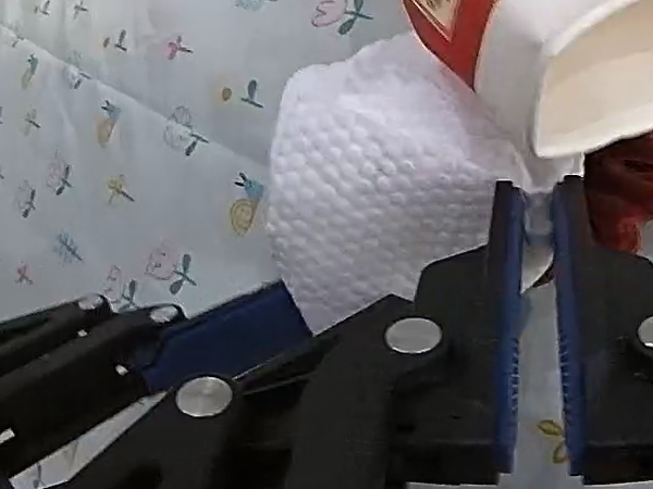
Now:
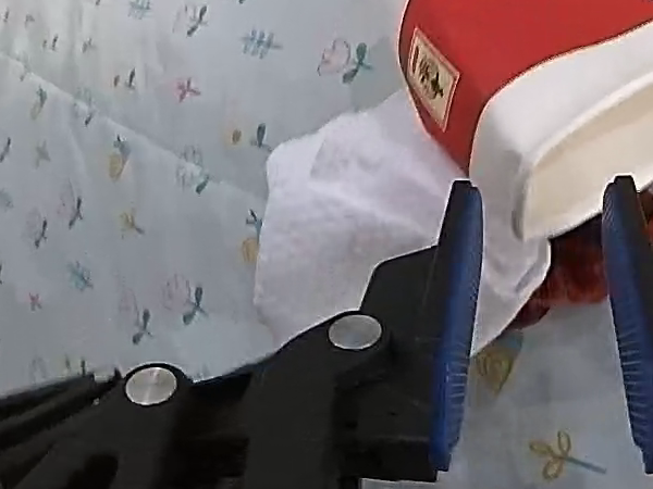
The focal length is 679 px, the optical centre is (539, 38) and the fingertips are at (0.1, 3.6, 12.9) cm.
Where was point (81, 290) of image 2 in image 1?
[68, 261]
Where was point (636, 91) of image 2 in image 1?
out of view
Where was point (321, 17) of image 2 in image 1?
out of view
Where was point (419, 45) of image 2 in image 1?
out of view
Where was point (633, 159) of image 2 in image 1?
out of view
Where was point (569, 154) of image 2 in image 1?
[586, 72]
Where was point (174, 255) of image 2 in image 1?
[162, 222]
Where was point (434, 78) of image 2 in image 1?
out of view
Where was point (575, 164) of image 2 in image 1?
[592, 85]
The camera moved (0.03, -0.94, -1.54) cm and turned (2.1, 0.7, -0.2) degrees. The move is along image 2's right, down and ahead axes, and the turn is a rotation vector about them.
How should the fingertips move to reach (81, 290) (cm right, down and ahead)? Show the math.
Match in image 1: (68, 261)
Lens distortion: noticeable, but triangulation still works here
With the camera's turn undone = (68, 261) rotated by (-2.1, -0.7, 0.2) degrees = (49, 289)
Parallax in x = 49 − 81 = -32 px
Pixels from centre = 49 − 539 = -490 px
Depth = (focal length × move right − pixels from centre × move ahead) / parallax = (679 × 0.03 − (-490) × (-1.54)) / (-32) = (20.37 − 754.6) / (-32) = -734.23 / (-32) = 22.9 cm
Right of the camera ≈ -19.9 cm
Down from the camera ≈ 11.0 cm
Offset = (right, down, depth) − fingertips = (-19.9, 11.0, 22.9) − (0.1, 3.6, 12.9) = (-20.0, 7.4, 10.0) cm
Between the fingers? no
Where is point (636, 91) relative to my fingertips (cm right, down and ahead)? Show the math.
Match in image 1: out of view, so can't triangulate
Depth by eye ≈ 13.7 cm
Right of the camera = (x − centre x) × depth / focal length = (636 − 539) × 13.7 / 679 = 2.0 cm
Down from the camera = (y − centre y) × depth / focal length = (91 − 38) × 13.7 / 679 = 1.1 cm
Offset = (right, down, depth) − fingertips = (2.0, 1.1, 13.7) − (0.1, 3.6, 12.9) = (1.9, -2.5, 0.8) cm
Between the fingers? no
